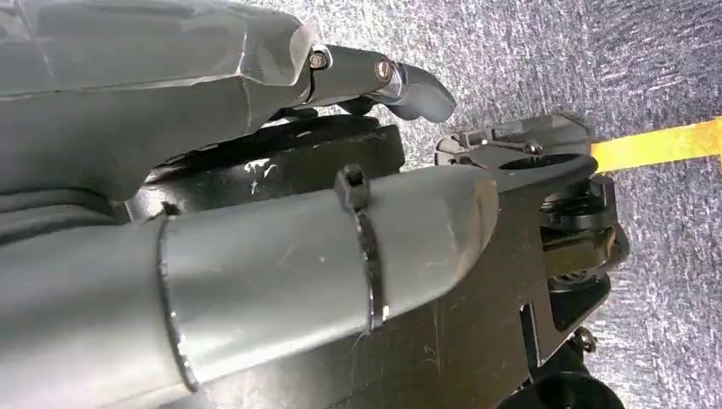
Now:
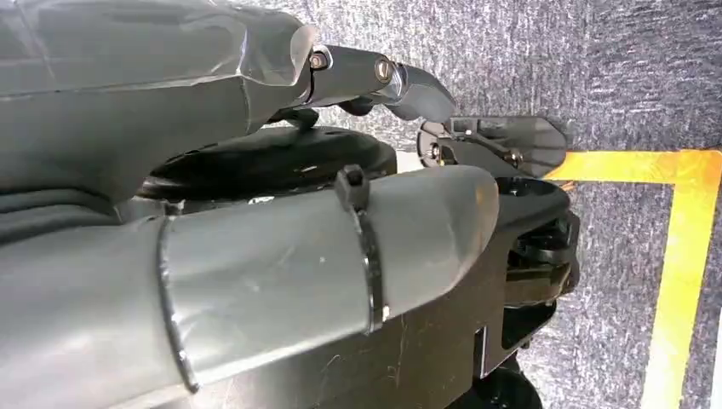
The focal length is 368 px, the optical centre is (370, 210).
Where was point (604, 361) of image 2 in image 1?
[692, 368]
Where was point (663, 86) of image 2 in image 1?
[678, 57]
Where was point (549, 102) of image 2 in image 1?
[561, 98]
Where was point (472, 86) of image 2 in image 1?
[480, 99]
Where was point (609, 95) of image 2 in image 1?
[622, 78]
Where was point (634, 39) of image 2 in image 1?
[634, 19]
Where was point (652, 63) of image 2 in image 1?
[660, 37]
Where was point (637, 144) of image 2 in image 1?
[665, 121]
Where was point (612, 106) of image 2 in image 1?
[628, 88]
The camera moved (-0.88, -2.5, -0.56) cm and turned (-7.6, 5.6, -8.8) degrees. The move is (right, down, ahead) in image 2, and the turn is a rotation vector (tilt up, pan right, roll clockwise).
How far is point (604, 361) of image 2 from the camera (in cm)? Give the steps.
In image 1: (692, 368)
Lens distortion: small
With the camera's turn undone = (692, 368) rotated by (7.6, -5.6, 8.8) degrees = (599, 343)
Disparity in y = 343 - 361 = -18 px
Pixels from centre = 343 - 210 = 133 px
Depth = (focal length × move down - pixels from centre × move ahead) / disparity = (368 × (-2.5) - 133 × (-0.56)) / (-18) = (-920 - (-74.48)) / (-18) = -845.52 / (-18) = 47.0 cm
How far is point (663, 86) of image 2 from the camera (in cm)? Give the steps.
In image 1: (678, 57)
Lens distortion: small
With the camera's turn undone = (678, 57) rotated by (7.6, -5.6, 8.8) degrees = (658, 58)
Disparity in y = 58 - 86 = -28 px
Pixels from centre = 58 - 210 = -152 px
Depth = (focal length × move down - pixels from centre × move ahead) / disparity = (368 × (-2.5) - (-152) × (-0.56)) / (-28) = (-920 - 85.12) / (-28) = -1005.12 / (-28) = 35.9 cm
